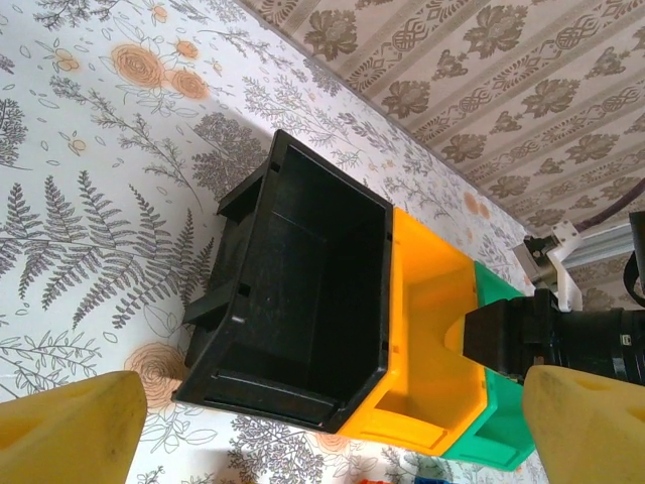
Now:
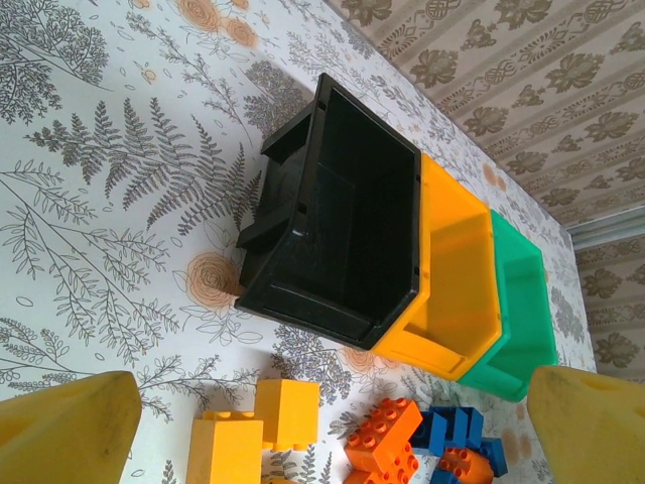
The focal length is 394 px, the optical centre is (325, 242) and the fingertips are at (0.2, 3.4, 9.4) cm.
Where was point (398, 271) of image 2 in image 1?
[365, 345]
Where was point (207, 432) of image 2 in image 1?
out of view
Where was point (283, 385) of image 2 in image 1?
out of view
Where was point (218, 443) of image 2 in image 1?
out of view
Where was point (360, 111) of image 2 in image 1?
[320, 167]
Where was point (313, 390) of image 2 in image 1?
out of view
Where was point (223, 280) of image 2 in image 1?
[168, 374]
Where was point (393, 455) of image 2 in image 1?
out of view
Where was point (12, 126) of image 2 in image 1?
out of view
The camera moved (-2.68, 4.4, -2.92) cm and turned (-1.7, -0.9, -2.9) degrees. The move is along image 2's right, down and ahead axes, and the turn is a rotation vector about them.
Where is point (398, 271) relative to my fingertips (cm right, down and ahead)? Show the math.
Same point in image 1: (365, 345)
Lens distortion: small
With the camera's turn undone = (365, 345) rotated by (1.7, 0.9, 2.9) degrees = (366, 335)
Shift in y = 335 - 271 = 64 px
Pixels from centre = 335 - 242 = 93 px
Depth = (focal length × move down - pixels from centre × move ahead) / shift = (394 × 4.4 - 93 × (-2.92)) / 64 = (1733.6 - (-271.56)) / 64 = 2005.16 / 64 = 31.3 cm
Right of the camera = (x - centre x) × depth / focal length = (398 - 325) × 31.3 / 394 = 5.8 cm
Down from the camera = (y - centre y) × depth / focal length = (271 - 242) × 31.3 / 394 = 2.3 cm
From the fingertips = (right, down, depth) - fingertips = (5.8, 2.3, 31.3) - (0.2, 3.4, 9.4) = (5.6, -1.1, 21.9) cm
Between the fingers? no
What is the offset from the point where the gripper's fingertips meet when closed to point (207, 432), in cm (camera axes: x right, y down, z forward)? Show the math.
Same point in image 1: out of view, so can't triangulate
Estimated depth ≈ 22.3 cm
Right of the camera = (x - centre x) × depth / focal length = (207 - 325) × 22.3 / 394 = -6.7 cm
Down from the camera = (y - centre y) × depth / focal length = (432 - 242) × 22.3 / 394 = 10.8 cm
From the fingertips = (right, down, depth) - fingertips = (-6.7, 10.8, 22.3) - (0.2, 3.4, 9.4) = (-6.9, 7.4, 12.9) cm
Between the fingers? no
